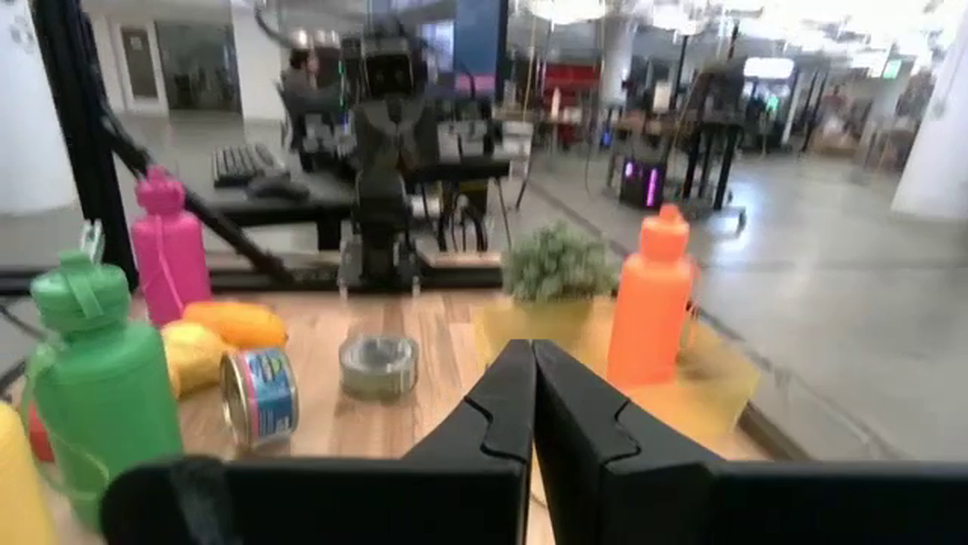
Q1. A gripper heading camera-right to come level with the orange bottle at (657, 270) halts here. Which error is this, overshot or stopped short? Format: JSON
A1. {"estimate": "stopped short"}

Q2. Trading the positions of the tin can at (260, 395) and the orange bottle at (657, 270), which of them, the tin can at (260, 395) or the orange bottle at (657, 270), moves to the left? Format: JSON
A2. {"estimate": "the orange bottle"}

